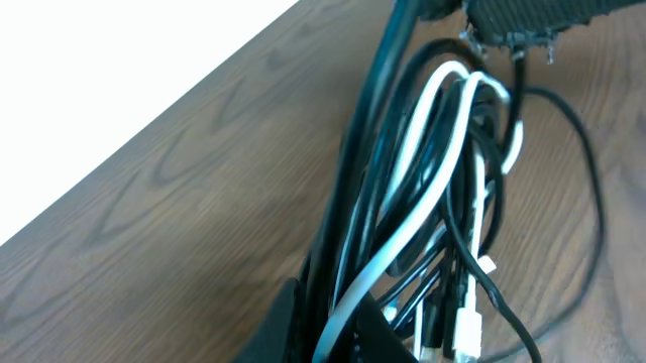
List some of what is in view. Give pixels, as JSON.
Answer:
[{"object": "cords", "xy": [424, 172]}]

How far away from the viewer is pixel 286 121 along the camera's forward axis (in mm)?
429

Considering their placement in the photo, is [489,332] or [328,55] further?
[328,55]

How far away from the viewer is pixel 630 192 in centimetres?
30.0

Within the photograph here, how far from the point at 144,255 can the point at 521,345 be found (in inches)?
14.06

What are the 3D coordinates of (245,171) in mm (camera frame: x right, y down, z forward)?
(-95, -12, 390)

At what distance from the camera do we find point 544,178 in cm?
32.1

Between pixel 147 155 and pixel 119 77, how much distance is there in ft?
0.34

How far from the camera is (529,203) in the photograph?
12.18 inches

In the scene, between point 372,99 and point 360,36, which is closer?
point 372,99

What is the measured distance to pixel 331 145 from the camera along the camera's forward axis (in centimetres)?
39.2

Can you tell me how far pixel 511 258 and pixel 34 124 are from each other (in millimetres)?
511

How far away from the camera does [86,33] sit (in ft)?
1.21

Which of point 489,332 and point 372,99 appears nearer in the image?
point 372,99

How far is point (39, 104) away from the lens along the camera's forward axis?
1.181 ft

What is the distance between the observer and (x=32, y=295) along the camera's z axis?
0.34 meters

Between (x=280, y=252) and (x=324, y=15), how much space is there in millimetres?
437

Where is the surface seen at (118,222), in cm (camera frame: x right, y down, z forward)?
(-24.0, 4.7, 37.8)
